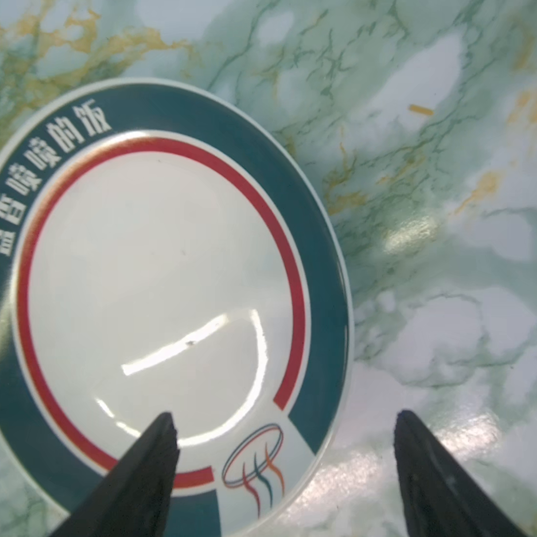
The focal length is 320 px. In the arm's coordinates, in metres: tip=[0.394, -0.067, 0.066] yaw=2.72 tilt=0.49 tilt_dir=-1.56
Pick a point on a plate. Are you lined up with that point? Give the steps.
Plate: pixel (155, 284)
Spot straight below the gripper: (297, 382)
Gap right in the picture ≈ -0.069 m
Gap up in the picture ≈ 0.032 m
Picture right, in the arm's axes = (cos(yaw), sin(yaw)) = (cos(2.72), sin(2.72)) = (-0.912, 0.409)
Picture up, in the arm's axes = (-sin(yaw), cos(yaw)) = (-0.409, -0.912)
Move = gap right · picture right + gap up · picture up = -0.069 · (-0.912, 0.409) + 0.032 · (-0.409, -0.912) = (0.050, -0.057) m
Target = tip + move = (0.394, -0.067) + (0.050, -0.057) = (0.444, -0.124) m
Length of the move = √(0.050² + (-0.057)²) = 0.076 m
Lined up (within 0.02 m)? 0.076 ≥ 0.02, so no
